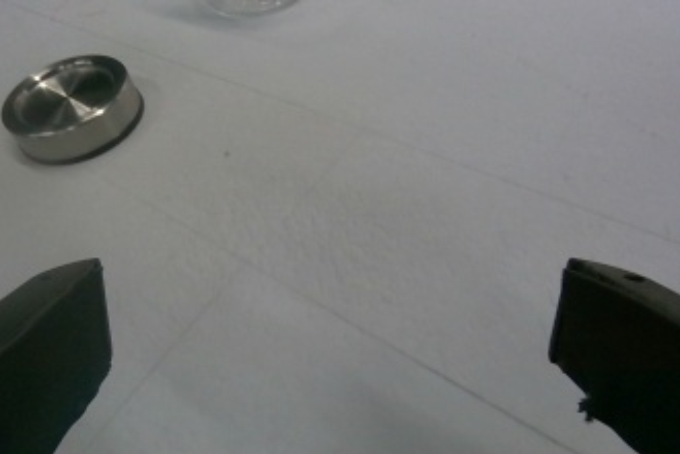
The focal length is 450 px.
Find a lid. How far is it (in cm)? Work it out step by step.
Pixel: (73, 106)
Edge pixels: (15, 141), (131, 78)
Apparent size = √((131 − 15)² + (141 − 78)²) = 132 px
True size ≈ 6.8 cm
Distance from the camera = focal length × true size / apparent size = 450 × 6.8 / 132 = 23.2 cm
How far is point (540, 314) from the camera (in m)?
0.156
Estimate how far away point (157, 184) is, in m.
0.221
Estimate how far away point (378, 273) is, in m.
0.175
